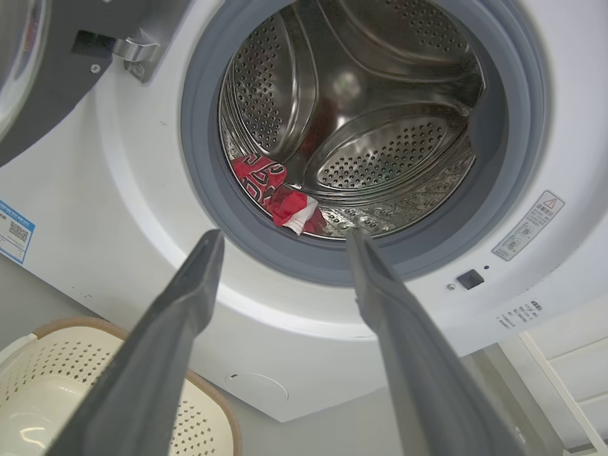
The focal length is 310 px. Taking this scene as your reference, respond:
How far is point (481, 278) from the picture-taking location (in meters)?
0.371

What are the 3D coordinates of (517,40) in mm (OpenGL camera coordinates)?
(165, 145, -237)

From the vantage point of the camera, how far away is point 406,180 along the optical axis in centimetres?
74.1

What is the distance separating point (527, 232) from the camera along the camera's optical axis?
0.331m

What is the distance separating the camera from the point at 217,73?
0.924 ft

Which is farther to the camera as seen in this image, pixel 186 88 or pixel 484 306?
pixel 484 306

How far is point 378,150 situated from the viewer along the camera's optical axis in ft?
2.320

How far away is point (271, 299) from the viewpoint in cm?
43.6

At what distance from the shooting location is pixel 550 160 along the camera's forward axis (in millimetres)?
287

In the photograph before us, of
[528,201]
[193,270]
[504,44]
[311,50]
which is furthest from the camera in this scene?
[311,50]

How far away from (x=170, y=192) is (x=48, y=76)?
0.550 ft

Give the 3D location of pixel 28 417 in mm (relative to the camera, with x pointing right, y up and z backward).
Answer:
(-359, -249, -384)

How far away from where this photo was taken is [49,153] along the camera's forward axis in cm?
32.6

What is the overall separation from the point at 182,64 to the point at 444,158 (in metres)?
0.589

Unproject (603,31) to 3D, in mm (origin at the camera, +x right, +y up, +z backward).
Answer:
(224, 146, -225)

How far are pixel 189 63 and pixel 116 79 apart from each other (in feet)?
0.258

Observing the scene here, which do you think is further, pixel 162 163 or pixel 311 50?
pixel 311 50

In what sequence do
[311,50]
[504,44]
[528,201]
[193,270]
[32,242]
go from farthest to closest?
1. [311,50]
2. [32,242]
3. [528,201]
4. [504,44]
5. [193,270]

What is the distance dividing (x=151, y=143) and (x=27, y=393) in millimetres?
376

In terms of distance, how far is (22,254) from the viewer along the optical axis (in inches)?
17.11

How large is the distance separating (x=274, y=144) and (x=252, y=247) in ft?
1.277

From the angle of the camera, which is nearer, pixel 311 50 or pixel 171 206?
pixel 171 206

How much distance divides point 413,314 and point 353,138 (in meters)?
0.661
